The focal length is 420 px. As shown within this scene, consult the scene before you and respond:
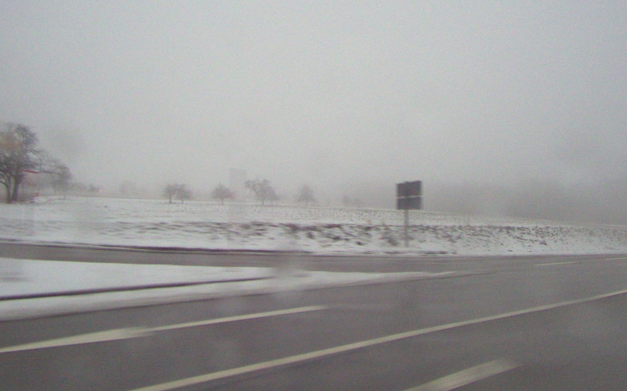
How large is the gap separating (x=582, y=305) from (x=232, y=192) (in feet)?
22.9

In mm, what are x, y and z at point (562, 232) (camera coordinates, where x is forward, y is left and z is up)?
(30406, -16963, -2451)

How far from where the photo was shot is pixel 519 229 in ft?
94.5

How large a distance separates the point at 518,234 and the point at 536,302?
22.1 m

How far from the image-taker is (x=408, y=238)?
23423 mm

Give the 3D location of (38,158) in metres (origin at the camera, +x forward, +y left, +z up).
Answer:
(17.97, 12.28, 1.61)

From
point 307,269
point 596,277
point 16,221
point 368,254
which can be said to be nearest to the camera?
point 307,269

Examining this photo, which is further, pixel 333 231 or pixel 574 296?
pixel 333 231

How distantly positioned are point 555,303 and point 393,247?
1010cm

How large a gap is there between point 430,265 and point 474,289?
3782 mm

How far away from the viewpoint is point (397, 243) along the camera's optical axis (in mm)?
21994

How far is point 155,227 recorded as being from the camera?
753 inches

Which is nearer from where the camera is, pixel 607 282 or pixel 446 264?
pixel 607 282

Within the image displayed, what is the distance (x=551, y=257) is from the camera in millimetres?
16395

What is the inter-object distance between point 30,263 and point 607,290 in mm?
12315

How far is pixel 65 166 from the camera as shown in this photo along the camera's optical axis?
18596 mm

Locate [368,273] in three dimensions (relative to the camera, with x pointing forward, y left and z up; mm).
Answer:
(10458, -1330, -1839)

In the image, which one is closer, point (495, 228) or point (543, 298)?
point (543, 298)

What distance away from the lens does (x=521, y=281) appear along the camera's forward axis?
10.3 metres

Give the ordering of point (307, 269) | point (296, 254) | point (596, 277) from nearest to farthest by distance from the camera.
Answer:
point (307, 269)
point (596, 277)
point (296, 254)

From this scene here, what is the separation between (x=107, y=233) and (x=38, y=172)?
401cm

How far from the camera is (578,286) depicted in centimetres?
983

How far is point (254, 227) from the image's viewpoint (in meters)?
20.2
